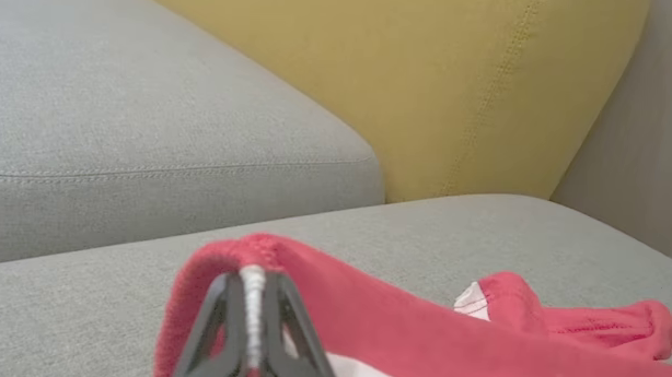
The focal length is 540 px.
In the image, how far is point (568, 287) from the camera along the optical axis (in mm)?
445

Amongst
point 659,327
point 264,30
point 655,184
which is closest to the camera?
point 659,327

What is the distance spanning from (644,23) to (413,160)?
359 mm

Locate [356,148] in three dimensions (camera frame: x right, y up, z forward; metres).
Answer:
(0.025, 0.051, 0.732)

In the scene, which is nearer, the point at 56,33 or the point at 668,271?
the point at 668,271

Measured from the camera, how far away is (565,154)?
34.94 inches

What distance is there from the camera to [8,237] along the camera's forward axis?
0.414 metres

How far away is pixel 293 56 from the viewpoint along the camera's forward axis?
96.9 cm

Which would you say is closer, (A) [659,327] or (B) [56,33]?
(A) [659,327]

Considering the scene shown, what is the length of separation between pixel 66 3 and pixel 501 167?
2.366ft

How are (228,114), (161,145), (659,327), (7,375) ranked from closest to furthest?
(7,375) → (659,327) → (161,145) → (228,114)

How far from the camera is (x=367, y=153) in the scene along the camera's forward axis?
29.07 inches

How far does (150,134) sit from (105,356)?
347mm

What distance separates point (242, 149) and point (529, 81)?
1.252 ft

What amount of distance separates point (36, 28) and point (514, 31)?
2.012ft

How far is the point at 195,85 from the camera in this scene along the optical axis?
0.669 m

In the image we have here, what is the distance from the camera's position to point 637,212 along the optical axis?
0.898 metres

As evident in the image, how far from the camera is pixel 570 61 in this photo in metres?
0.757

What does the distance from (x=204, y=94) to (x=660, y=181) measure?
0.685 meters

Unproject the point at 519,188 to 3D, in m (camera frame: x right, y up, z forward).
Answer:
(0.269, -0.004, 0.852)

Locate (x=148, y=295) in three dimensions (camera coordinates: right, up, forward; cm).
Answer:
(-10.1, -5.8, 27.5)

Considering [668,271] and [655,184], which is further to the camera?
[655,184]

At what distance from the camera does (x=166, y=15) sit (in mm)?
1053
